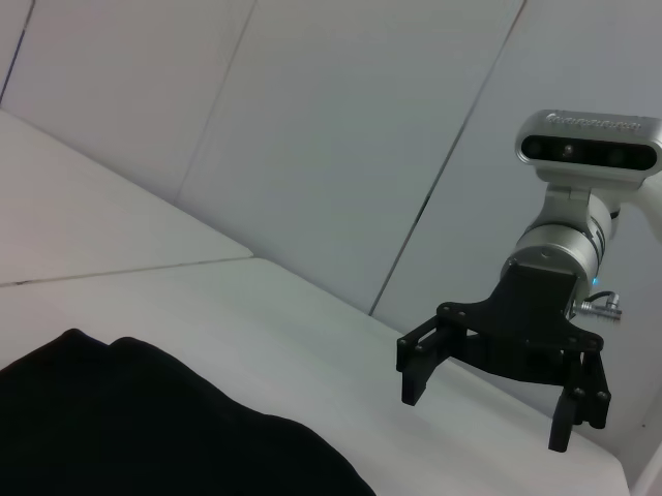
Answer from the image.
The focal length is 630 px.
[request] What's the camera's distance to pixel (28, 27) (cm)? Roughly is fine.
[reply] 111 centimetres
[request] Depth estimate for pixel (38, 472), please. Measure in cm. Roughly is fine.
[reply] 35 centimetres
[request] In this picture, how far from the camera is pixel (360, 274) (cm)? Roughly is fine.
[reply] 95 centimetres
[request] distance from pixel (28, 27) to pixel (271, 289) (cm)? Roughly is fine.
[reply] 68 centimetres
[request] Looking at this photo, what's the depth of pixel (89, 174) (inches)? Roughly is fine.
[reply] 39 inches
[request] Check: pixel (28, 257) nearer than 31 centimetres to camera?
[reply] No
